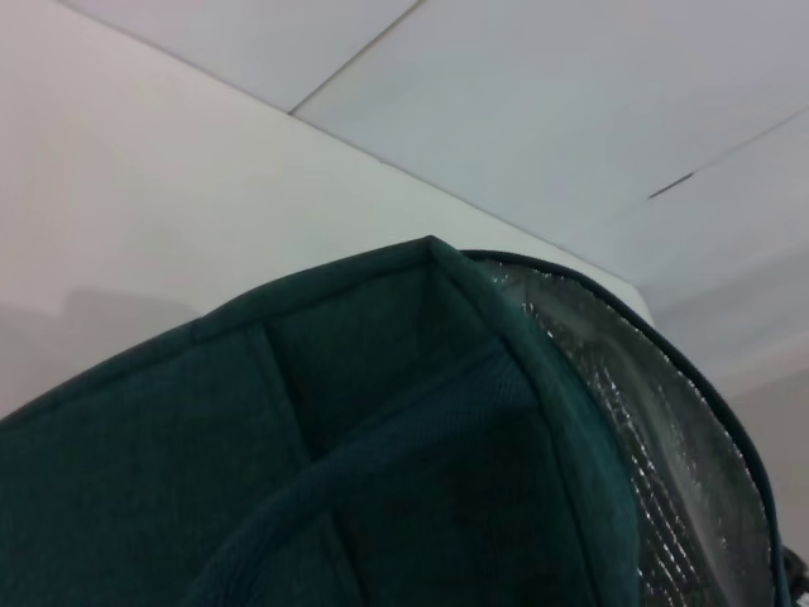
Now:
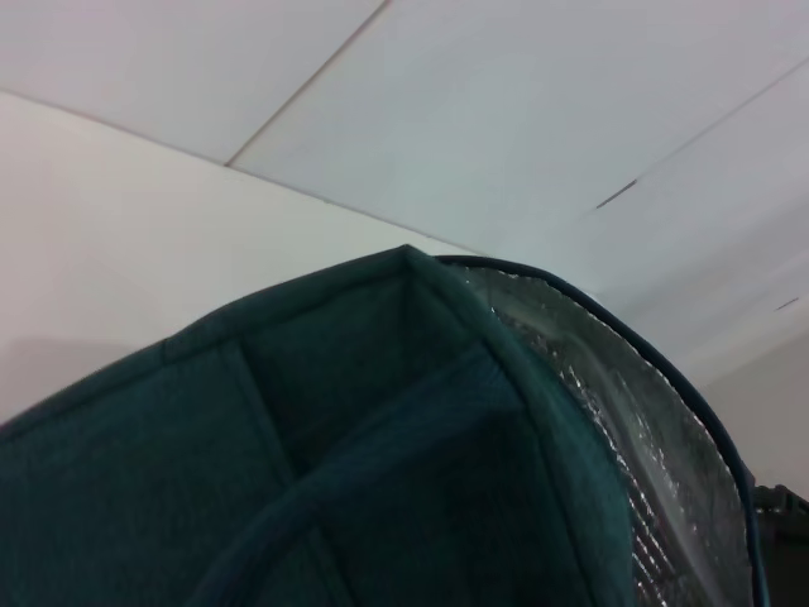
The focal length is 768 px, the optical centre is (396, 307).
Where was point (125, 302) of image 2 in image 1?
[183, 232]
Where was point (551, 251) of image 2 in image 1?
[597, 238]
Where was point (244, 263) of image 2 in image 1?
[297, 210]
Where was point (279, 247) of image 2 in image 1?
[331, 199]
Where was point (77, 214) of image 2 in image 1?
[146, 142]
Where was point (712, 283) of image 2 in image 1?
[755, 291]
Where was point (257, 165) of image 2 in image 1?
[319, 116]
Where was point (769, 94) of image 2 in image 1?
out of view
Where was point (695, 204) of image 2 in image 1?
[748, 206]
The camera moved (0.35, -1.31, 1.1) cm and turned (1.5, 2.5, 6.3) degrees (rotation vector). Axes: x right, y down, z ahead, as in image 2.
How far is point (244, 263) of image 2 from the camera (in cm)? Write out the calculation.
In image 1: (297, 210)
Lens distortion: small
Without the rotation = (297, 210) rotated by (-1.5, -2.5, -6.3) degrees = (254, 243)
Parallax in y = 243 − 263 = -20 px
Pixels from centre = 243 − 307 = -64 px
Depth = (focal length × move down − pixels from centre × move ahead) ÷ parallax = (768 × (-1.31) − (-64) × 1.1) ÷ (-20) = (-1006.08 − (-70.4)) ÷ (-20) = -935.68 ÷ (-20) = 46.8 cm
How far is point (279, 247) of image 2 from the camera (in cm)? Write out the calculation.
In image 1: (331, 199)
Lens distortion: small
Without the rotation = (331, 199) rotated by (-1.5, -2.5, -6.3) degrees = (287, 229)
Parallax in y = 229 − 247 = -18 px
Pixels from centre = 229 − 307 = -78 px
Depth = (focal length × move down − pixels from centre × move ahead) ÷ parallax = (768 × (-1.31) − (-78) × 1.1) ÷ (-18) = (-1006.08 − (-85.8)) ÷ (-18) = -920.28 ÷ (-18) = 51.1 cm
